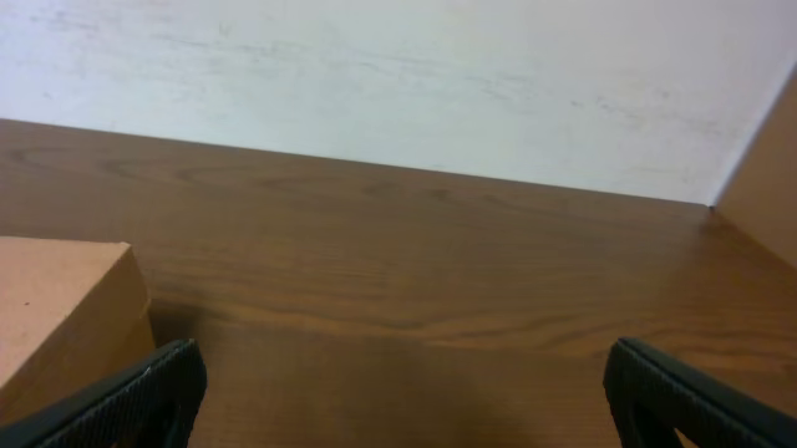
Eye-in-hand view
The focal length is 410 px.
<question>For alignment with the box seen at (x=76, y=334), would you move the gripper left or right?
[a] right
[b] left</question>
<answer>[b] left</answer>
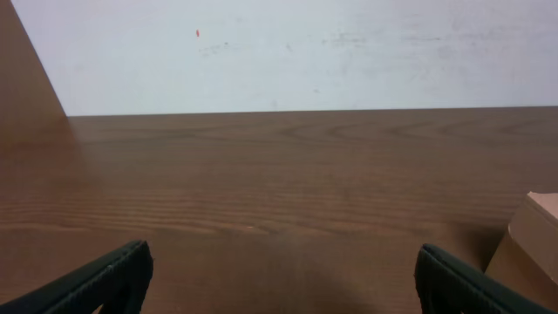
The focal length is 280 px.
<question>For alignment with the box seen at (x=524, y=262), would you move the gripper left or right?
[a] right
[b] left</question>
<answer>[a] right</answer>
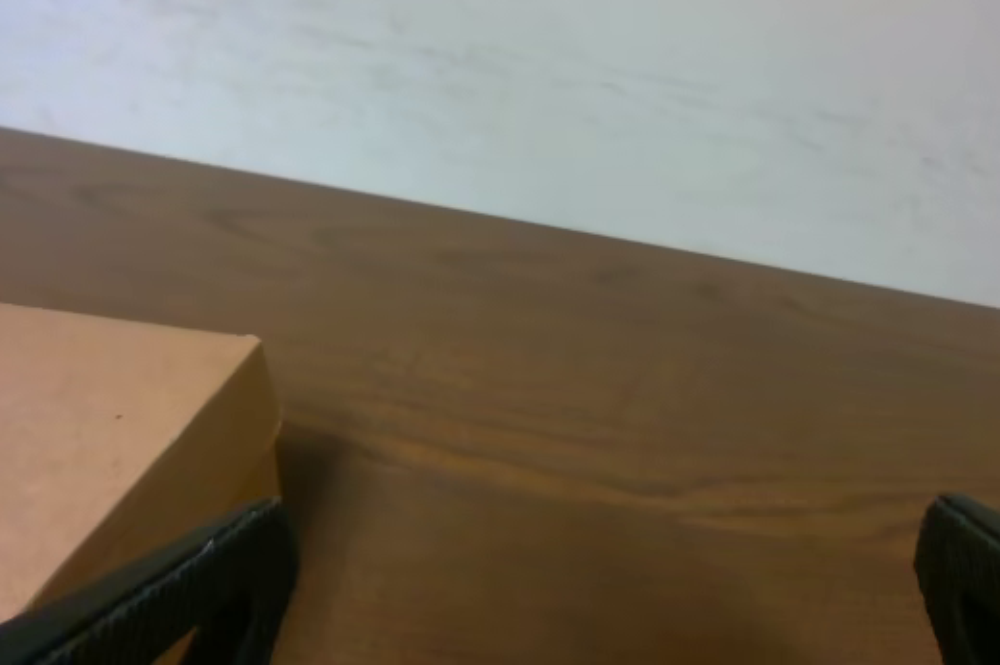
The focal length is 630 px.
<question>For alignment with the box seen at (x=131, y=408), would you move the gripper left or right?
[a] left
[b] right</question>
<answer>[a] left</answer>
